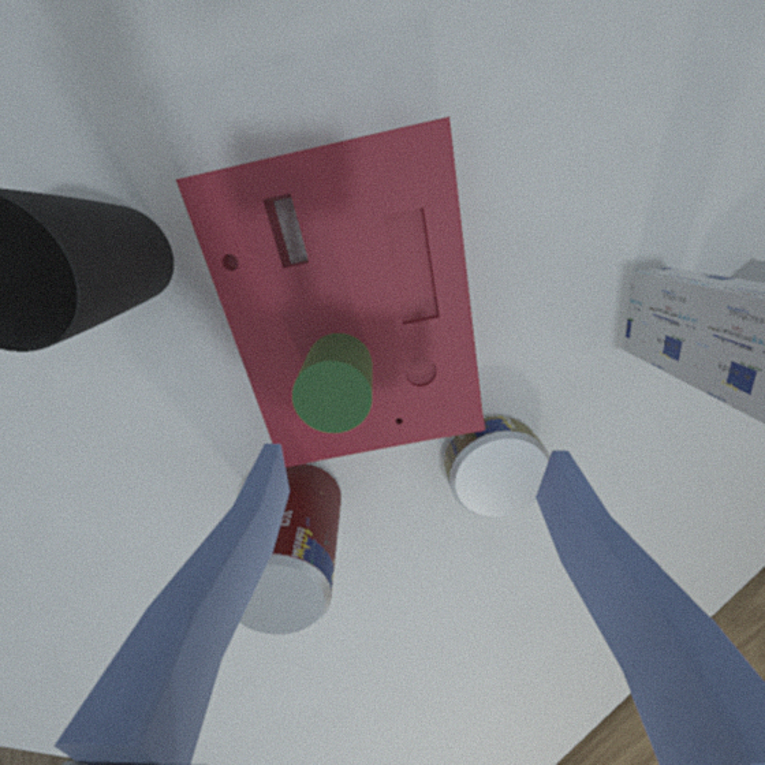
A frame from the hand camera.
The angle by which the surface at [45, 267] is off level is 87 degrees.
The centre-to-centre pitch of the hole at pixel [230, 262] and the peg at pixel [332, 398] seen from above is 9.7 cm.
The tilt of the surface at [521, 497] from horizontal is 0 degrees.
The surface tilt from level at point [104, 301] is 88 degrees.
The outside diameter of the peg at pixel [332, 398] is 4.7 cm.
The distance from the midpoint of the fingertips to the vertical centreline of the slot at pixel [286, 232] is 9.4 cm.
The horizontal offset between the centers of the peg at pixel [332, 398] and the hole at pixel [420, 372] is 5.9 cm.
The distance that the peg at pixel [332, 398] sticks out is 5.7 cm.
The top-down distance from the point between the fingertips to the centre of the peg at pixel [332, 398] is 4.2 cm.
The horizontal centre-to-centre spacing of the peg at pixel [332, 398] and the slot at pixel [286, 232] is 9.3 cm.
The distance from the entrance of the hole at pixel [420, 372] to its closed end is 0.5 cm.
